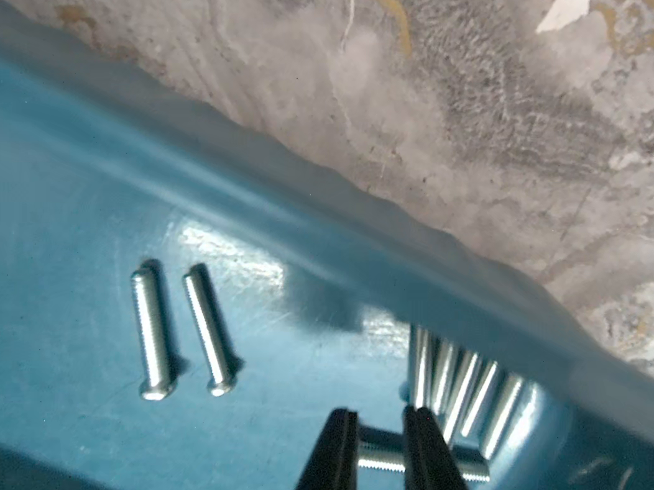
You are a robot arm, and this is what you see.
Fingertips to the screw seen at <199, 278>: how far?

6.2 cm

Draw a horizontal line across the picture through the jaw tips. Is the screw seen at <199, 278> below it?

no

